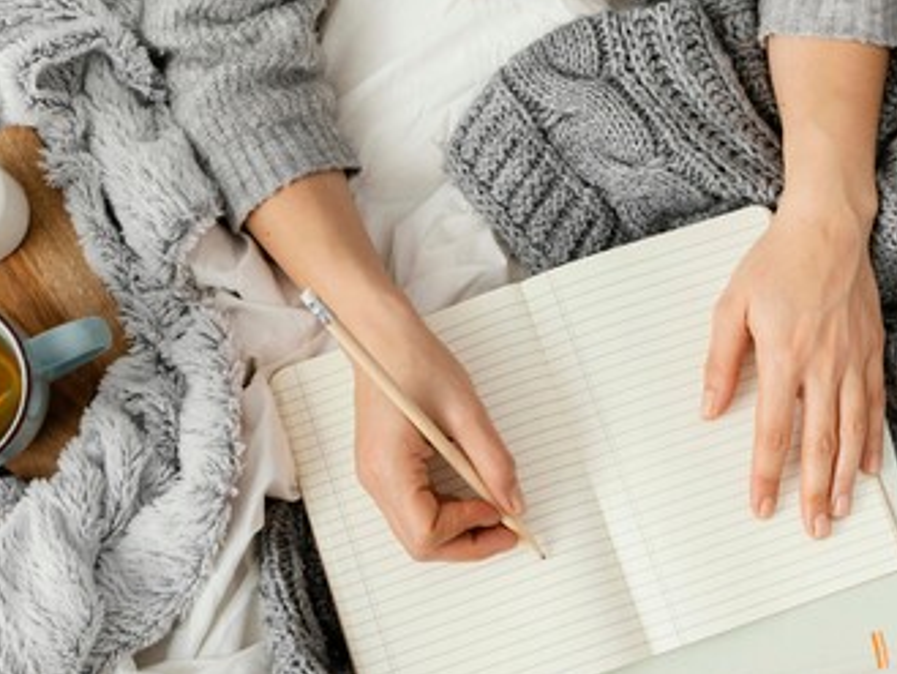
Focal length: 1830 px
Operator: What is the distance between the lined notebook page at pixel x=682, y=448 and the wooden tray at pixel x=9, y=285, measured point to point (mm)? Answer in JSON.
Robot: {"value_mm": 349}
Operator: How long is the lined notebook page at pixel x=682, y=448 from one end to the other (mm)? Answer in JSON.
Robot: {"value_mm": 195}
Operator: Depth of the lined notebook page at pixel x=682, y=448 from the viewer (mm)? Answer in JSON.
Robot: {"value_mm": 917}
